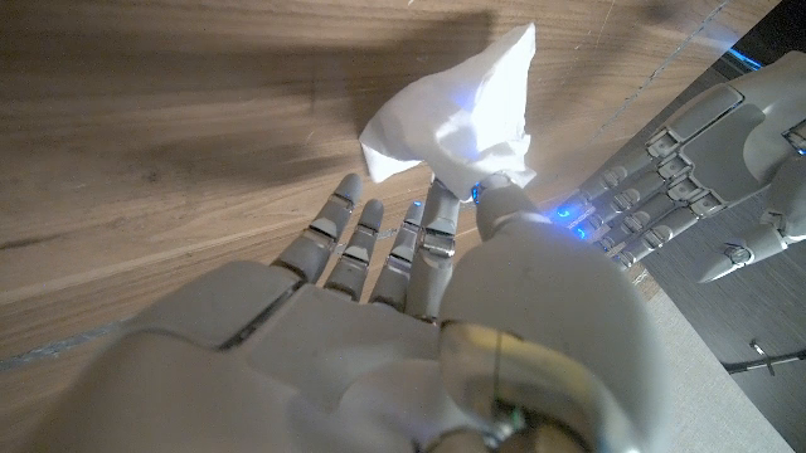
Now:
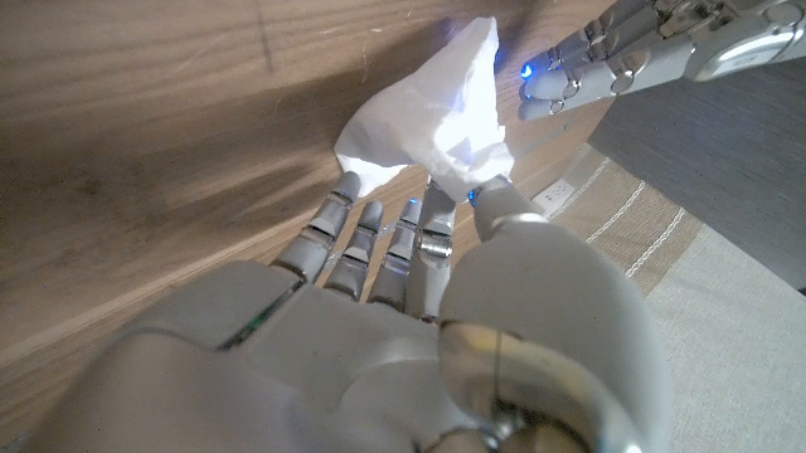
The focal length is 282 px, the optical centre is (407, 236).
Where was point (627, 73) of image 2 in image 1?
moved
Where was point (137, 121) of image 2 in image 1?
[199, 134]
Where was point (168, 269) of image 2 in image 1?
[190, 242]
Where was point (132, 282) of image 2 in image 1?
[160, 247]
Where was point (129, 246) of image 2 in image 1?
[165, 220]
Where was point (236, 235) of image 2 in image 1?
[251, 224]
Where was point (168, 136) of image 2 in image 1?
[219, 147]
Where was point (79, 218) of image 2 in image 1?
[135, 196]
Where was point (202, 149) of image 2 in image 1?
[242, 158]
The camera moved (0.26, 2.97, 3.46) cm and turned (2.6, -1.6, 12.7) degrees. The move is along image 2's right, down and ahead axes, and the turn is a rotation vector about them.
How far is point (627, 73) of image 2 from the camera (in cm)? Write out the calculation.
Match in image 1: it moved, so can't triangulate
Estimated depth: about 19.0 cm
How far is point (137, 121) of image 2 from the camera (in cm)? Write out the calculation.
Match in image 1: (199, 134)
Lens distortion: small, but non-square pixels can throw off triangulation
Estimated depth: about 12.9 cm
